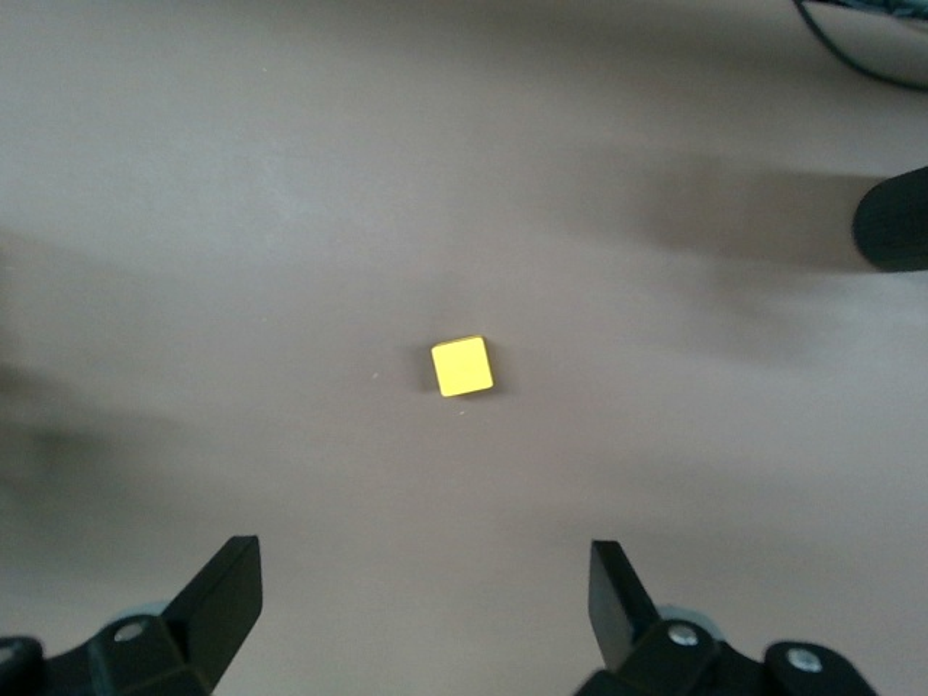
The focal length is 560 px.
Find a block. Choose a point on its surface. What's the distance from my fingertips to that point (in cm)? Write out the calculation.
Where the fingertips would meet: pixel (430, 554), depth ≈ 16.4 cm
Block: pixel (461, 363), depth ≈ 54.1 cm
Ahead = object depth - fingertip depth = 54.1 - 16.4 = 37.7 cm
Right of the fingertips ≈ 0.5 cm
Down from the fingertips ≈ -4.7 cm
Total distance = sqrt(ahead^2 + right^2 + down^2) = sqrt(37.7^2 + 0.5^2 + (-4.7)^2) = 38.0 cm
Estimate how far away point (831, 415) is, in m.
0.579
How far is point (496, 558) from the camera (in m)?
0.605
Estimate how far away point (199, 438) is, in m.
0.606
